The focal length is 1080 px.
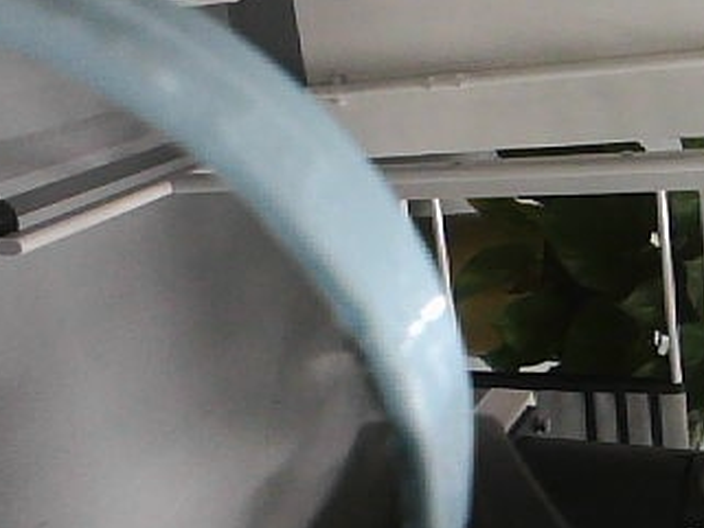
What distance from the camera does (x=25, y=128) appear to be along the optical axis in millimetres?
1300

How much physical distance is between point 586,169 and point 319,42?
1.827ft

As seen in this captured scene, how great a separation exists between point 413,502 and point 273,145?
0.104 feet

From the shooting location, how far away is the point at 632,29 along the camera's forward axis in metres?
1.31

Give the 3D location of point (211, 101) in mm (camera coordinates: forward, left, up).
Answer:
(84, 11, 12)

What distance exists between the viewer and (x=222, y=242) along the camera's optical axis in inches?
63.83

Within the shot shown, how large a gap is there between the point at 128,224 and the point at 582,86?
613mm

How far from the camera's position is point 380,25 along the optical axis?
57.83 inches

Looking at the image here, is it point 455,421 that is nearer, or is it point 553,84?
point 455,421

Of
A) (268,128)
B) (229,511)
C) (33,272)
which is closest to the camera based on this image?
(268,128)

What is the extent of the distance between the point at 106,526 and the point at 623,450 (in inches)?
39.31

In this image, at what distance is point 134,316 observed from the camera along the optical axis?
1447 mm

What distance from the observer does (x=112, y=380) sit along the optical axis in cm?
140.9

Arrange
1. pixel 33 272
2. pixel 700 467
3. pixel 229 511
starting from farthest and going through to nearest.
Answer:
1. pixel 229 511
2. pixel 33 272
3. pixel 700 467

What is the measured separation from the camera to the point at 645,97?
1.32m

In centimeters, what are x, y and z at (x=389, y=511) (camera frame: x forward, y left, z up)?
(9.5, -0.3, -2.1)

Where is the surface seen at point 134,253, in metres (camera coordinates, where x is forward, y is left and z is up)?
(1.453, 0.282, 0.015)

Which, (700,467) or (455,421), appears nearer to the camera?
(455,421)

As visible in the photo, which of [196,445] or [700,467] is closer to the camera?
[700,467]

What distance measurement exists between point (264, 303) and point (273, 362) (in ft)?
0.32

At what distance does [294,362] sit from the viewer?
1780mm

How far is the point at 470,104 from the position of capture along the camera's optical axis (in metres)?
1.42

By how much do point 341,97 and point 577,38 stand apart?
347 millimetres
